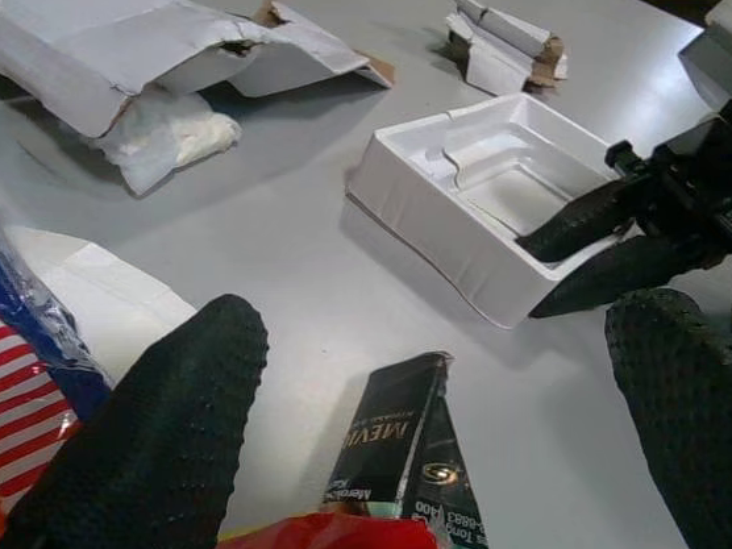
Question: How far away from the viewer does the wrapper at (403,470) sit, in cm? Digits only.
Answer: 12.5

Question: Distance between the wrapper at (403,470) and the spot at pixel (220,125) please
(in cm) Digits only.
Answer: 17.0

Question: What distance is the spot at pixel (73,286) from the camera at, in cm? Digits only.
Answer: 14.3

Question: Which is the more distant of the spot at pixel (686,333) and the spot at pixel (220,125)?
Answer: spot at pixel (220,125)

